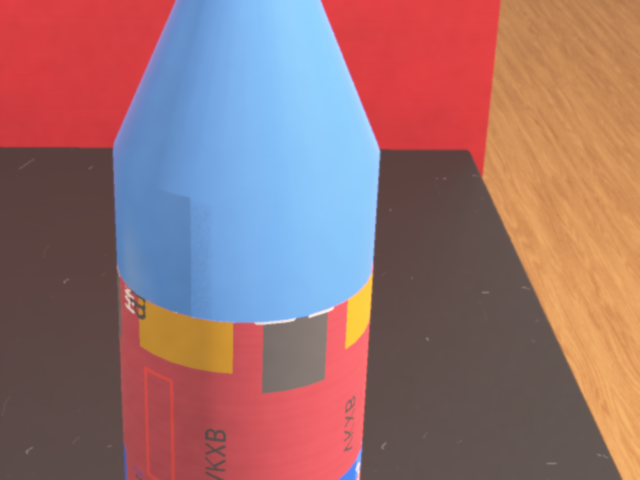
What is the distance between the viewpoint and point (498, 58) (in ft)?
10.338

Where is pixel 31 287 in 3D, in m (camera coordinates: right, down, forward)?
(-0.151, 0.025, 0.669)

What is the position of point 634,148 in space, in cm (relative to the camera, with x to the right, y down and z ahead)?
(65.3, -19.0, 264.8)

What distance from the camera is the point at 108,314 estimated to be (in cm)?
64.7

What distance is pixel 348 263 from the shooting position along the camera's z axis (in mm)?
355

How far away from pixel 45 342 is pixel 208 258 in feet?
0.993

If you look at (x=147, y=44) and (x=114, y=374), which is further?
(x=147, y=44)

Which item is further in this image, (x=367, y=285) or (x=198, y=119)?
(x=367, y=285)

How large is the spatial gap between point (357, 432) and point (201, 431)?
0.176ft

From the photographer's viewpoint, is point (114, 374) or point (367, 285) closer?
point (367, 285)

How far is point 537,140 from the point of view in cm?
266.8

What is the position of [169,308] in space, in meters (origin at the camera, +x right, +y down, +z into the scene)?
(-0.041, 0.019, 0.351)

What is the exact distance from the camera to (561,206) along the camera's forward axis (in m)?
2.374

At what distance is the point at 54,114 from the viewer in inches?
32.72

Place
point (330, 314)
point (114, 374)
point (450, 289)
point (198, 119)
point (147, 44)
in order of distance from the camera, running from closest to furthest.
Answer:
1. point (198, 119)
2. point (330, 314)
3. point (114, 374)
4. point (450, 289)
5. point (147, 44)

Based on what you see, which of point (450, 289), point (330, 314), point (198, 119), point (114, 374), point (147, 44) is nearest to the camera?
point (198, 119)

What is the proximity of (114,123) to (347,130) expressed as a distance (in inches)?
20.24

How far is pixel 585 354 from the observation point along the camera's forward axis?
1900 mm

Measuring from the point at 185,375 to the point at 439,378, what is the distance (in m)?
0.265

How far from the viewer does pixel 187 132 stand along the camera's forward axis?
333mm

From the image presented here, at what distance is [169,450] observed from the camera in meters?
0.373

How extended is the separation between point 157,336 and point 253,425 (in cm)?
3.7

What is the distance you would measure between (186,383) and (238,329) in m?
0.025
